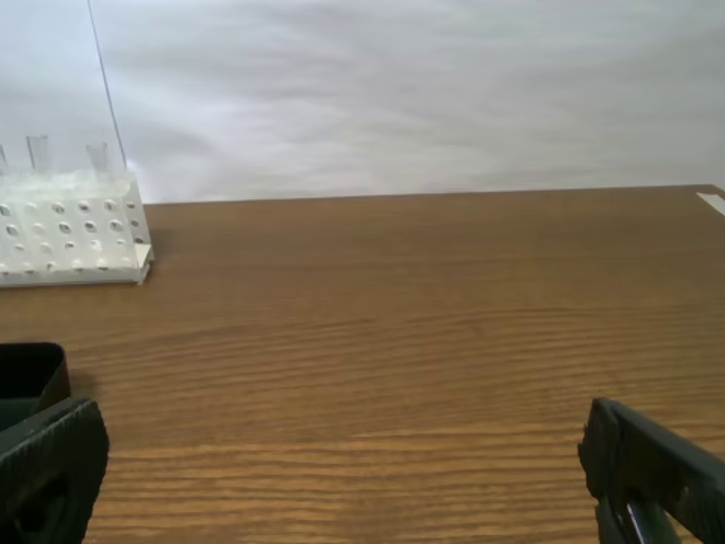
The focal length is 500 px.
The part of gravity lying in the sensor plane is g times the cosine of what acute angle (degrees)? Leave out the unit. 32
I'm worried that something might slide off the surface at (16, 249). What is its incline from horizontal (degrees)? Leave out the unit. 89
